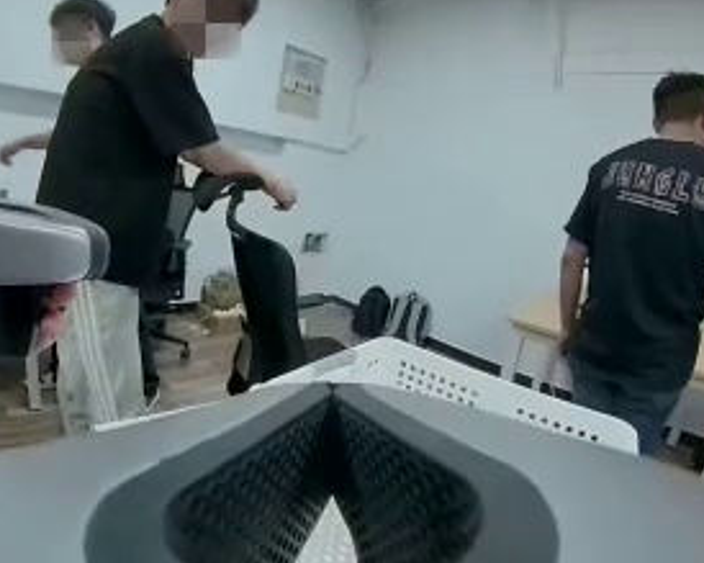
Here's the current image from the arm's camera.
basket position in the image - (474,394)
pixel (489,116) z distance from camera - 2.7 metres.
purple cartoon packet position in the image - Purple cartoon packet not found.
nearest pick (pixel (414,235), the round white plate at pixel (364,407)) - Round white plate not visible.
